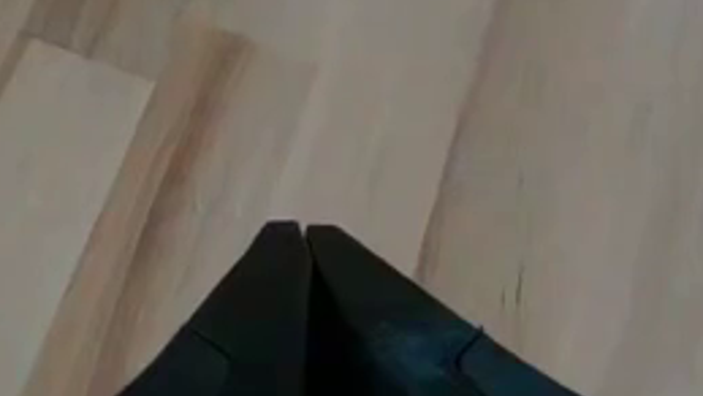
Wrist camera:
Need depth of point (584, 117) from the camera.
11.7 in

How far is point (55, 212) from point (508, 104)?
5.8 in

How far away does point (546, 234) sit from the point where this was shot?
11.1 in

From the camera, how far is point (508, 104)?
11.5 in

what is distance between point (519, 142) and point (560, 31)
1.8 in

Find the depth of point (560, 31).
12.0 in

